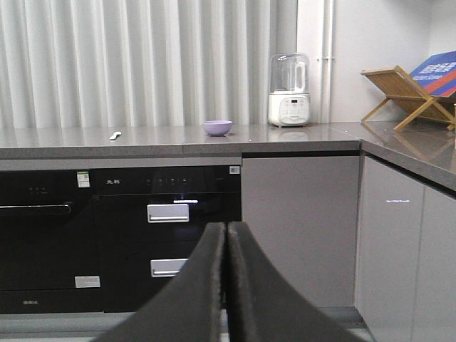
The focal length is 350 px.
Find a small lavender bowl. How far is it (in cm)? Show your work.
Position in the image: (216, 127)
Endpoints: (204, 128), (230, 128)
Size in pixels = 230 - 204 = 26 px
Physical size ~ 11.3 cm
Depth = focal length * physical size / size in pixels = 350 * 11.3 / 26 = 152.1 cm
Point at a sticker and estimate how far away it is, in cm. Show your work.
Position in the image: (84, 281)
Endpoints: (75, 282), (100, 282)
Size in pixels = 100 - 75 = 25 px
Physical size ~ 10.1 cm
Depth = focal length * physical size / size in pixels = 350 * 10.1 / 25 = 141.4 cm
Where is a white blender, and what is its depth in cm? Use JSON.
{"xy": [288, 83], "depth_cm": 181.4}
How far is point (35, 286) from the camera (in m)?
1.47
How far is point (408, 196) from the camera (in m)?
1.04
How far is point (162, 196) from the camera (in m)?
1.40
